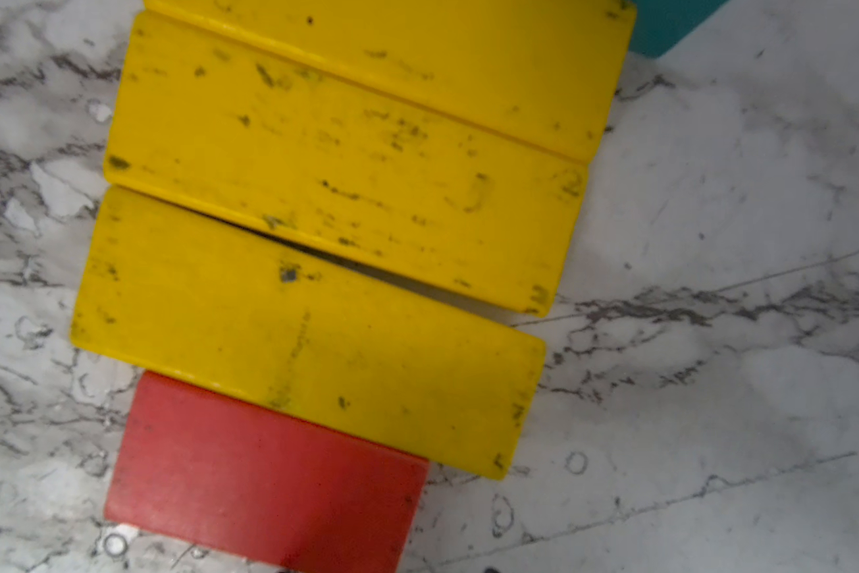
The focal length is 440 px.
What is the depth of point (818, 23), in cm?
10.5
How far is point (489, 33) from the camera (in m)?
0.084
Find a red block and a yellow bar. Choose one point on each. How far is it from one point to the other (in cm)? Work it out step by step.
Red block: pixel (254, 483), depth ≈ 8.8 cm
Yellow bar: pixel (201, 302), depth ≈ 8.5 cm
Difference in the image plane ≈ 3.4 cm
Depth difference = 8.8 − 8.5 = 0.3 cm
Straight-line distance = √(difference in the image plane² + depth difference²) = √(3.4² + 0.3²) = 3.4 cm
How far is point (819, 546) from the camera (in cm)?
11.8
